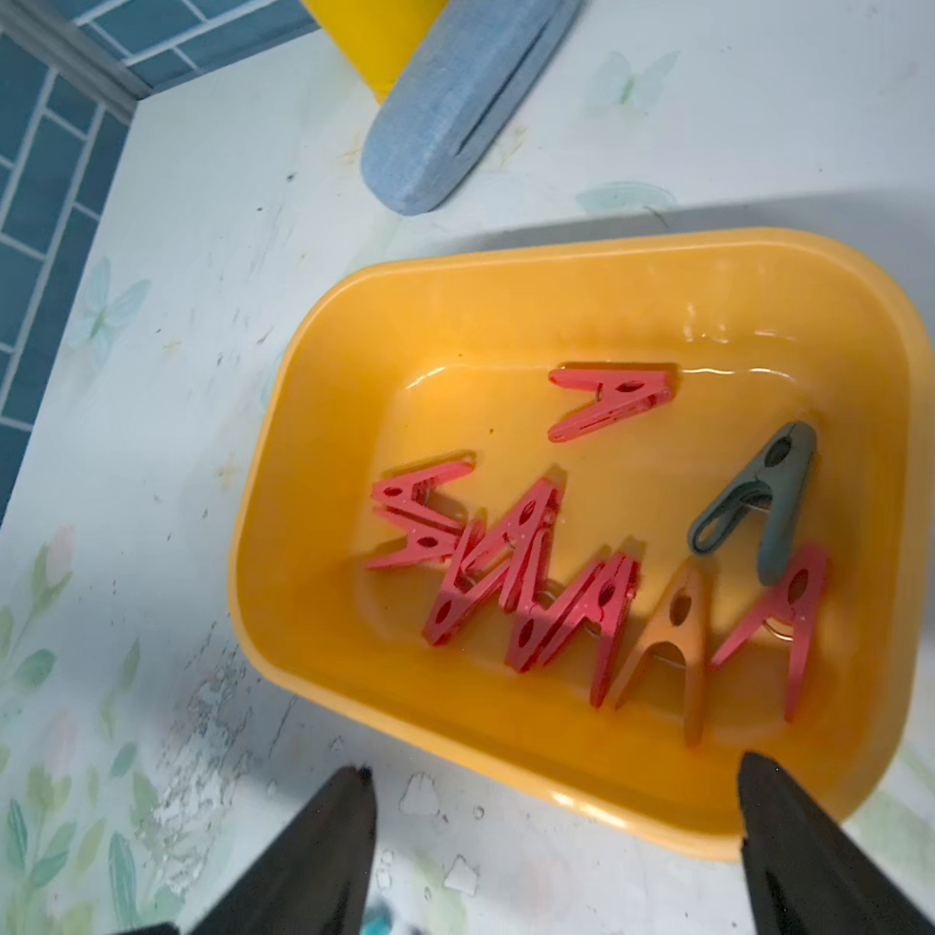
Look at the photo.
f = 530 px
[INFO] the shallow yellow-orange plastic storage box actual length: 24.4 cm
